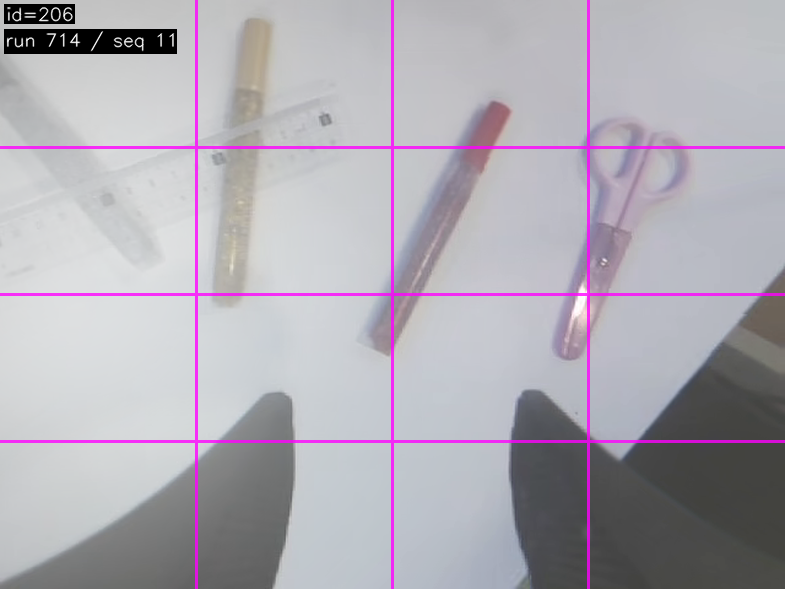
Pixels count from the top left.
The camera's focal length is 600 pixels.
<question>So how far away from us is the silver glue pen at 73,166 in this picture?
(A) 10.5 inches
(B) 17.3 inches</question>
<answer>A</answer>
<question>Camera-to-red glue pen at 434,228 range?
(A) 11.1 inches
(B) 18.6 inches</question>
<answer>A</answer>
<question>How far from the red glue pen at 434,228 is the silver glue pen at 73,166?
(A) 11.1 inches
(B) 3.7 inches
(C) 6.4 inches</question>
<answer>C</answer>
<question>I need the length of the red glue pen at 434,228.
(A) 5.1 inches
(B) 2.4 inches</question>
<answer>A</answer>
